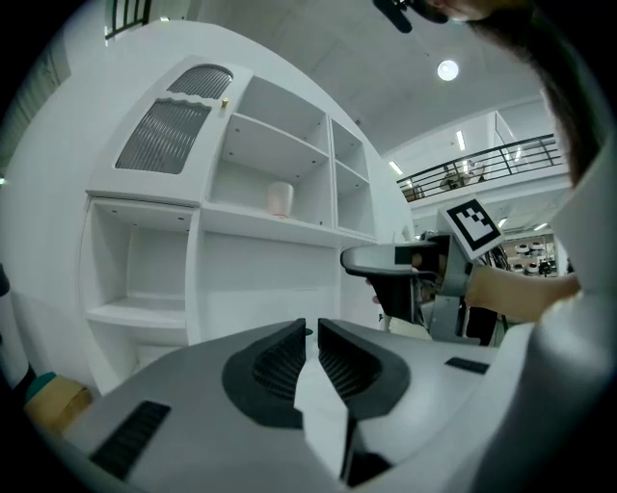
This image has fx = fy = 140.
**Question:** What is the depth value of the point at column 313, row 265? Give it in millimeters. Digits only.
**Answer:** 727

**Question:** What is the depth value of the point at column 264, row 139? Give it in millimeters. Digits only.
**Answer:** 428

**Question:** What is the depth value of the point at column 428, row 278? Give it in millimeters. Digits only.
**Answer:** 123

**Question:** What is the depth value of the point at column 362, row 217? Give it in millimeters. Digits only.
**Answer:** 719

